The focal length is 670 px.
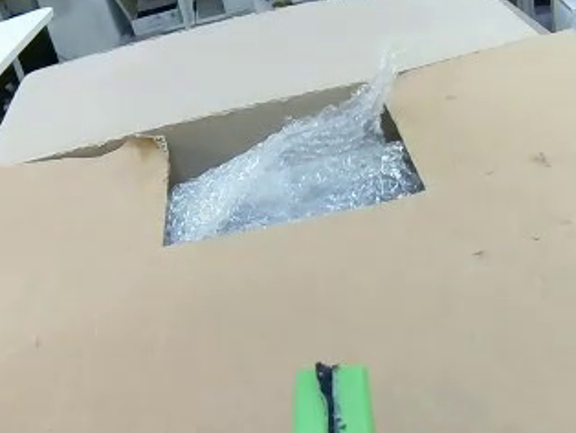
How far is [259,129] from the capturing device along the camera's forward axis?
33.6 cm

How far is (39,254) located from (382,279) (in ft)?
0.47

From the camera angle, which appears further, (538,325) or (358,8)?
(358,8)

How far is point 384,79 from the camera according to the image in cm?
33.3

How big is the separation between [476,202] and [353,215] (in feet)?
0.15

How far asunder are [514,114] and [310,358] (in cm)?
15.8

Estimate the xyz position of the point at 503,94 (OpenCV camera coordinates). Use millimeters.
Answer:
(101, -57, 297)

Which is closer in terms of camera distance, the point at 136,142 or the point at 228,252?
the point at 228,252

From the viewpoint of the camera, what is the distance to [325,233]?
22.7 cm

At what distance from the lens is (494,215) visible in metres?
0.23

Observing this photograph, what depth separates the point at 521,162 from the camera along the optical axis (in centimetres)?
24.8

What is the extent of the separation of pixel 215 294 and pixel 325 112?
146mm

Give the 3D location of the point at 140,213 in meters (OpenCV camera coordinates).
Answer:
(-0.061, -0.001, 0.269)

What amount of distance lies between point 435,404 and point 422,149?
0.13m

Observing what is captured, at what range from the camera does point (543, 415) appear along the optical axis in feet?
0.51

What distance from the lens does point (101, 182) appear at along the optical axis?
302mm

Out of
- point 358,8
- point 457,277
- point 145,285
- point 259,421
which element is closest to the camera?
point 259,421

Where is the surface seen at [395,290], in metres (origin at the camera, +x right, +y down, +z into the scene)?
(0.032, 0.022, 0.198)

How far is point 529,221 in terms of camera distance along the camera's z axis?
21.9 centimetres

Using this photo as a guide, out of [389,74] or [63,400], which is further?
[389,74]

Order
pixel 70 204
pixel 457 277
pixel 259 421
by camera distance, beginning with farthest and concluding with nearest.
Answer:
1. pixel 70 204
2. pixel 457 277
3. pixel 259 421

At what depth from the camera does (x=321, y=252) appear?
0.719 feet

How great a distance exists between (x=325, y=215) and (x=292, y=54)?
6.60 inches
